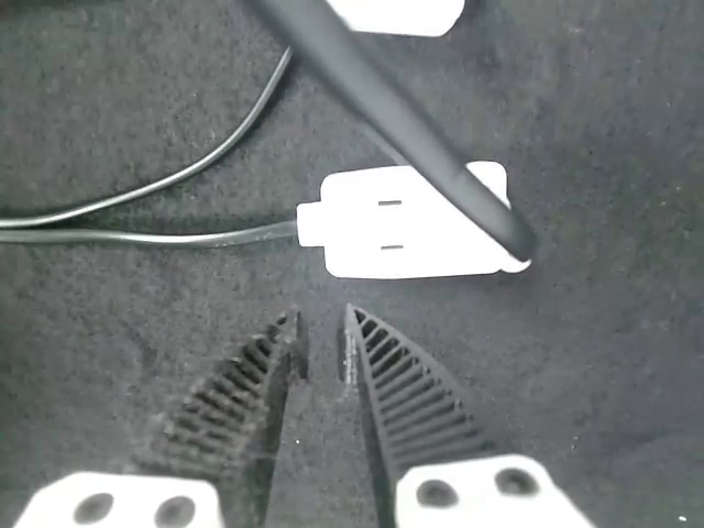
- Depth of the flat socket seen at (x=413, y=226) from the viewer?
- 138 mm
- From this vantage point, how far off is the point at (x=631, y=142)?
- 143 mm
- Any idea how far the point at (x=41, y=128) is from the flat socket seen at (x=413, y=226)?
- 110 mm
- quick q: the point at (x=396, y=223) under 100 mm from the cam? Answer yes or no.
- no
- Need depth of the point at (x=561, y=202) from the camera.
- 148 mm
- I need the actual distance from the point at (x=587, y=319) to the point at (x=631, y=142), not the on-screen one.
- 54 mm
